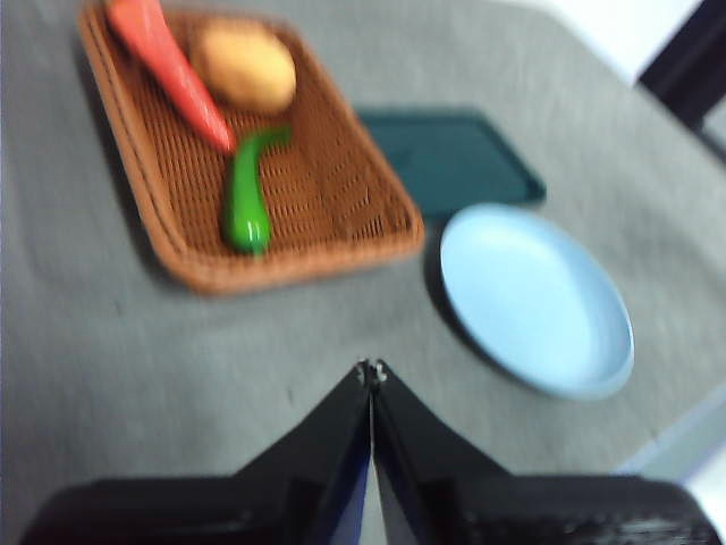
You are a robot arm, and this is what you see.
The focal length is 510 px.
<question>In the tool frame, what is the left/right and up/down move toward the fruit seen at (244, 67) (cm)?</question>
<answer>left 10.7, then up 8.1</answer>
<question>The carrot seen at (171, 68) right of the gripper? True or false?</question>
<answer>false</answer>
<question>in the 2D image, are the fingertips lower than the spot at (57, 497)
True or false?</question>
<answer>false</answer>
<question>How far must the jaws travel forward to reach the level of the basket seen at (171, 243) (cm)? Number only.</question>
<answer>17.2</answer>
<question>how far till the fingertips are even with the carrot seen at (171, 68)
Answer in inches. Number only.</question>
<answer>12.5</answer>
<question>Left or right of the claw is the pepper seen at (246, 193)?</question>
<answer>left</answer>
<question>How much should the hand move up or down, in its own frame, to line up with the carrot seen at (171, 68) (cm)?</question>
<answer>up 8.0</answer>
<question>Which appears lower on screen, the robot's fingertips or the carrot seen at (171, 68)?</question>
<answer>the robot's fingertips</answer>
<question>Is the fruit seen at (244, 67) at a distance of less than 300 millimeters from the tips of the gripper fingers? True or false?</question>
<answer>false</answer>
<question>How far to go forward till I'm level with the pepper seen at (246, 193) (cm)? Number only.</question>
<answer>25.6</answer>
